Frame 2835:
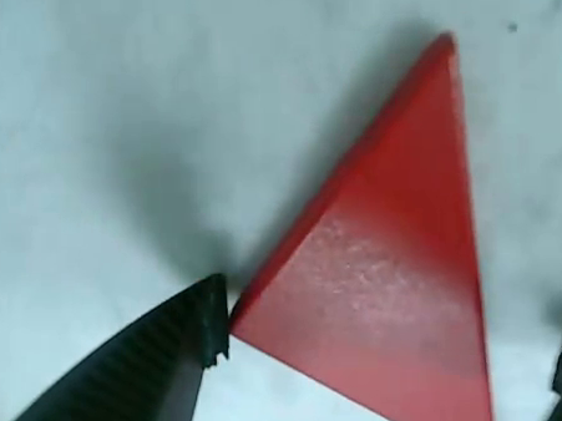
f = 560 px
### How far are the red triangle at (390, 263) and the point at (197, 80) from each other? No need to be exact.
That's roughly 5 centimetres.

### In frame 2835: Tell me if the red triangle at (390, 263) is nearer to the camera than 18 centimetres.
yep

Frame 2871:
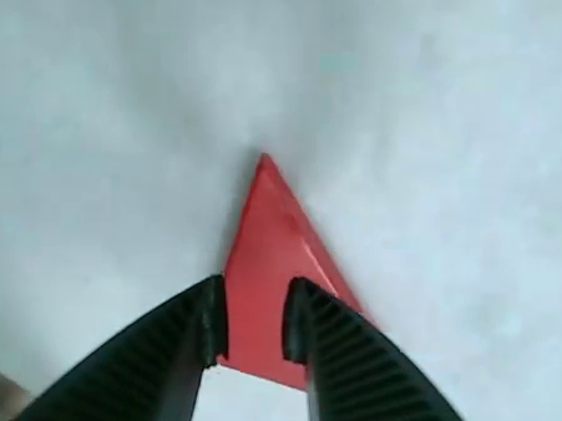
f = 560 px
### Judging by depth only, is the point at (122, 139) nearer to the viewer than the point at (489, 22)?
nope

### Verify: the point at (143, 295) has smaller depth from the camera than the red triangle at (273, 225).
nope

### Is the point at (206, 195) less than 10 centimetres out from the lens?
nope

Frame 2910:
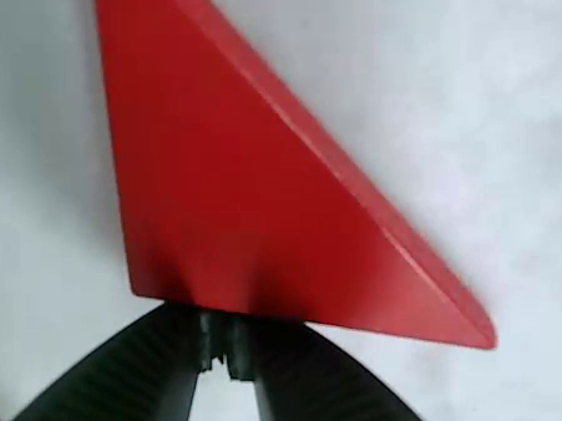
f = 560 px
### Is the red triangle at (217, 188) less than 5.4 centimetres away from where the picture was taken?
nope

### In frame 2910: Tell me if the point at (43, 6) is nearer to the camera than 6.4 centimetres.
nope

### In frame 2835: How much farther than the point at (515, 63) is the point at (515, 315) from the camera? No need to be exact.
by 2 centimetres

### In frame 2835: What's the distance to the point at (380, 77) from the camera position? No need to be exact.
It's 9 centimetres away.

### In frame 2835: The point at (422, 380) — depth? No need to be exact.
12 centimetres from the camera.

